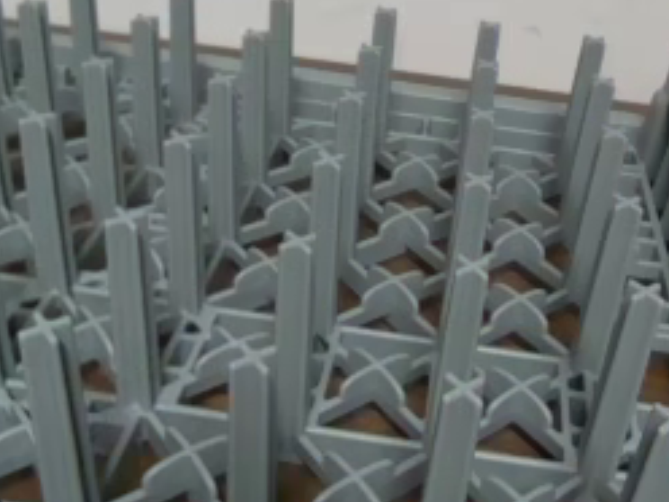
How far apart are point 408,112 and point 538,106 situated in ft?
0.247

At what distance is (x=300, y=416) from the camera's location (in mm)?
313

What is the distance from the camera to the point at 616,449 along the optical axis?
29.3cm

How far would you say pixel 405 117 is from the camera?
0.509 m

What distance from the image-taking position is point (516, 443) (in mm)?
330

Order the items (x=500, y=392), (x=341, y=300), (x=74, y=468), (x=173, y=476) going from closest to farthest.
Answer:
1. (x=74, y=468)
2. (x=173, y=476)
3. (x=500, y=392)
4. (x=341, y=300)

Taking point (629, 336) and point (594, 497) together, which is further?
point (594, 497)

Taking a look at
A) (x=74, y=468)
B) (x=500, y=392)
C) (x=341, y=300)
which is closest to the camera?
(x=74, y=468)

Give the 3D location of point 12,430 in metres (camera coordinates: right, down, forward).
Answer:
(-0.107, 0.059, 0.305)

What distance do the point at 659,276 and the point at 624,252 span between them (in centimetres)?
9.6

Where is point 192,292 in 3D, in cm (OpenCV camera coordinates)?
(-5.7, 1.7, 37.0)

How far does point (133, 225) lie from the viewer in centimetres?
28.1

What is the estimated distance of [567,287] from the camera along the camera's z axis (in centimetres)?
40.0

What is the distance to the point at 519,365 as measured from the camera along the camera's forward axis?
1.147 ft

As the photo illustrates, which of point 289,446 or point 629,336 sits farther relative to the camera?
point 289,446

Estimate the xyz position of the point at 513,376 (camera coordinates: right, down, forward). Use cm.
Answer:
(6.9, 4.8, 33.5)

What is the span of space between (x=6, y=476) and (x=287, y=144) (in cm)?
24.7

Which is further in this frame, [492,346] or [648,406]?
[492,346]

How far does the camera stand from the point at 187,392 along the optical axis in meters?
0.337

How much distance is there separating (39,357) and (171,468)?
77mm

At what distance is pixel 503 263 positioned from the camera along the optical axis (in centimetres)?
42.1

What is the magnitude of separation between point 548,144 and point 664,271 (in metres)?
0.118

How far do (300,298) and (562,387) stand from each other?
0.397 ft
